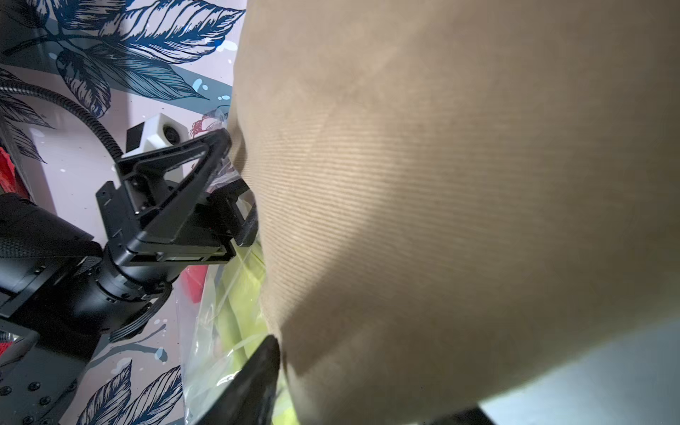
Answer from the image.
Where along the depth axis is the spot at (77, 401), counting from the camera? Report lengths in cm.
58.8
How far is the spot at (256, 361) to the spot at (340, 113)? Report lengths in cm.
7.7
Report the depth value at the spot at (345, 76). Report lengths in cm.
7.5
